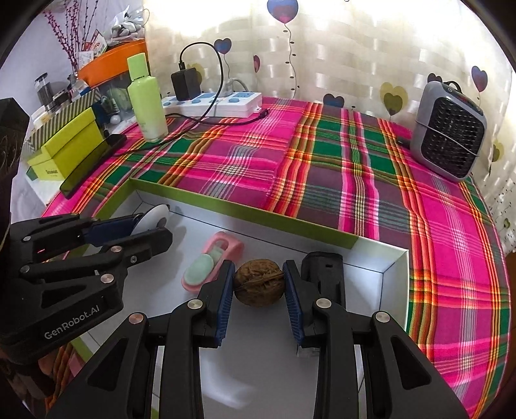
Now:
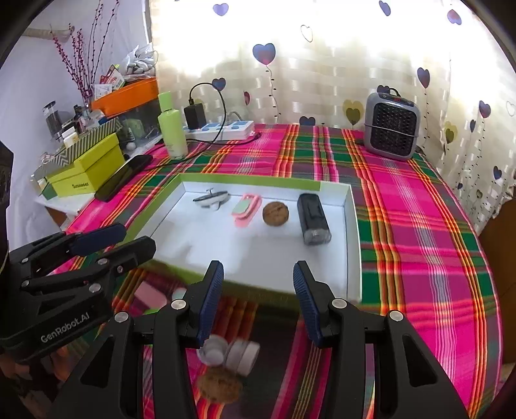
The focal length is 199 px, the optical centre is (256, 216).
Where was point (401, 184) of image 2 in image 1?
[454, 224]
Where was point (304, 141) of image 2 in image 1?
[329, 129]
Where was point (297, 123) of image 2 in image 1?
[320, 102]
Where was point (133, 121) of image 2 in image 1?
[117, 91]
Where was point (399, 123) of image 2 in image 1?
[462, 133]
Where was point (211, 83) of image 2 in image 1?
[213, 44]
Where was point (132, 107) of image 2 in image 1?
[115, 75]
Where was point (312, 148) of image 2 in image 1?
[340, 142]
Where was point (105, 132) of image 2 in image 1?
[81, 107]
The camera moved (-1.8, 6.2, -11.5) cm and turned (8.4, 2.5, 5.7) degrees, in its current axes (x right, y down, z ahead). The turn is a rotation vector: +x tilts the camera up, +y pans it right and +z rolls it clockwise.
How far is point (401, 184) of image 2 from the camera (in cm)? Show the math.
Match in image 1: (454, 224)
Lens distortion: too large to triangulate
Estimated depth: about 26.6 cm
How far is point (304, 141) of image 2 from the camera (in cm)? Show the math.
Match in image 1: (329, 129)
Lens distortion: too large to triangulate
Estimated depth: about 40.3 cm
